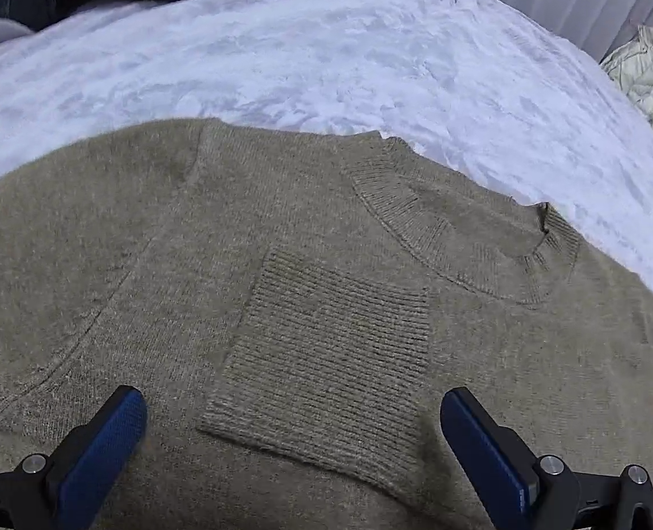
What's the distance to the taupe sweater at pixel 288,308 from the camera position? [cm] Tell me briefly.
14.0 cm or so.
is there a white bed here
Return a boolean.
true
